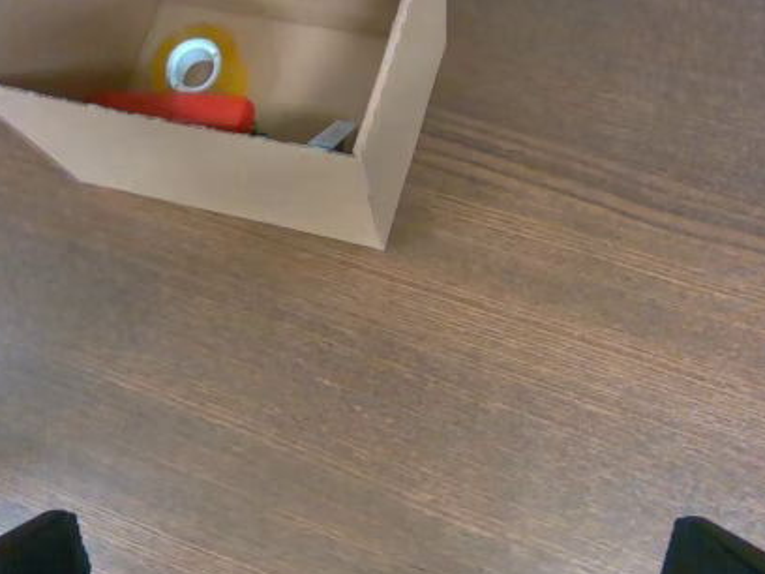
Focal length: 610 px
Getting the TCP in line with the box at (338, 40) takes 1 in left and 3 in up.
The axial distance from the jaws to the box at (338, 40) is 13 in.
